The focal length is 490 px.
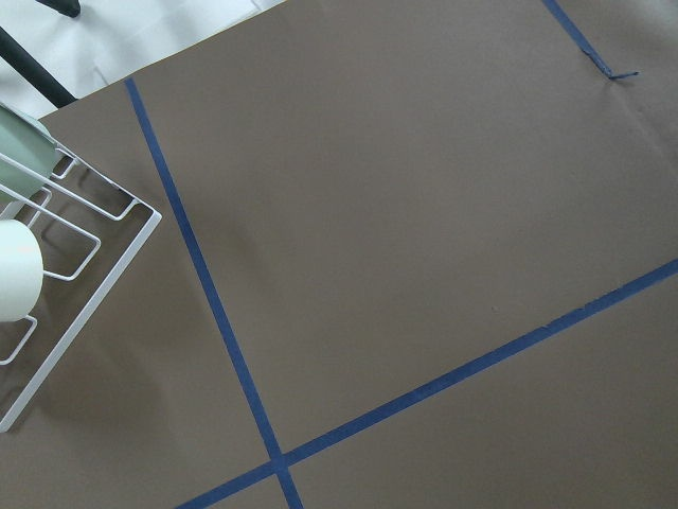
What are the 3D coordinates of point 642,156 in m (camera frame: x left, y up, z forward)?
(-0.255, 0.085, 0.414)

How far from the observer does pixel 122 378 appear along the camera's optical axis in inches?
16.25

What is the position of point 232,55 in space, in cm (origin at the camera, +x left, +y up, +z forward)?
(10.6, 20.0, 48.8)

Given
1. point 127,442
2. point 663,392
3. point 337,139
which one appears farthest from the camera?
point 337,139

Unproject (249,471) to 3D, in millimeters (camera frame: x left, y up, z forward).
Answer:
(70, -166, 382)

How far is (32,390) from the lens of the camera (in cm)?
41.6

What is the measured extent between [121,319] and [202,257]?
0.288 feet

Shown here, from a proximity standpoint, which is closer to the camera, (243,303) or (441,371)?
(441,371)

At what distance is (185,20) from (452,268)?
18.68 inches

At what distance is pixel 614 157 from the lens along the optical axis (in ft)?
1.365

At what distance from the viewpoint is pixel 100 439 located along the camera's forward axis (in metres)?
0.401

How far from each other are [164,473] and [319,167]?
0.934 ft

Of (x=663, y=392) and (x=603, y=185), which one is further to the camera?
(x=603, y=185)

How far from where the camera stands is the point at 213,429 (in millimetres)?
393

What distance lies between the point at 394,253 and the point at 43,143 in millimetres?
291

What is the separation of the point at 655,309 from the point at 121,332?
0.435 meters

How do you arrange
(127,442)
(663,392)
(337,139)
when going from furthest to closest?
(337,139) > (127,442) > (663,392)

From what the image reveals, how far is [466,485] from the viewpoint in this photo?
1.189ft

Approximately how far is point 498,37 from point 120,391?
18.15 inches

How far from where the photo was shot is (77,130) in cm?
48.5

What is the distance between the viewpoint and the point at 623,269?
0.391 metres

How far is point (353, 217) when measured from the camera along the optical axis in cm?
42.8

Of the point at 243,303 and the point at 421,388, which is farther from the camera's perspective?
the point at 243,303
